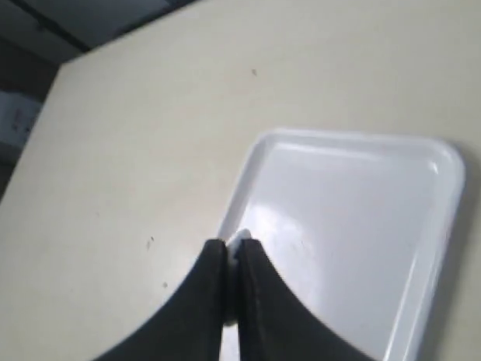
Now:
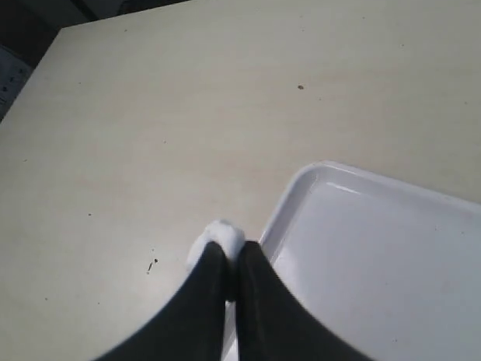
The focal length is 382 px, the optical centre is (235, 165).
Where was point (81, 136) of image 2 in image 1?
[86, 152]
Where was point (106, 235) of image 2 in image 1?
[112, 230]
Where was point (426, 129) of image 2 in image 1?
[351, 83]
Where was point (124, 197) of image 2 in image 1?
[124, 195]
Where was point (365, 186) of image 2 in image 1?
[307, 141]
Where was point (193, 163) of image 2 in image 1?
[175, 155]
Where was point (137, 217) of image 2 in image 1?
[136, 209]
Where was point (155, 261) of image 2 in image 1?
[152, 239]
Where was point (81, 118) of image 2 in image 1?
[85, 137]
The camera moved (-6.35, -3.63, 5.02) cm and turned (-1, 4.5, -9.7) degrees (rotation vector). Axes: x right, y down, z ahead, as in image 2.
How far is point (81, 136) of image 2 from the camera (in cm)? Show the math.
Same point in image 1: (86, 152)
Lens distortion: small
With the camera's turn undone = (86, 152) rotated by (1, -4.5, 9.7) degrees = (55, 116)
Parallax in x = 55 − 81 = -26 px
Pixels from centre = 55 − 235 = -180 px
Depth = (focal length × move right − pixels from centre × move ahead) ÷ parallax = (382 × (-6.35) − (-180) × 5.02) ÷ (-26) = (-2425.7 − (-903.6)) ÷ (-26) = -1522.1 ÷ (-26) = 58.5 cm
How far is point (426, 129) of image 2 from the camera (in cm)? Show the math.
Same point in image 1: (351, 83)
Lens distortion: small
With the camera's turn undone = (351, 83) rotated by (1, -4.5, 9.7) degrees = (332, 96)
Parallax in x = 332 − 426 = -94 px
Pixels from centre = 332 − 235 = 97 px
Depth = (focal length × move right − pixels from centre × move ahead) ÷ parallax = (382 × (-6.35) − 97 × 5.02) ÷ (-94) = (-2425.7 − 486.94) ÷ (-94) = -2912.64 ÷ (-94) = 31.0 cm
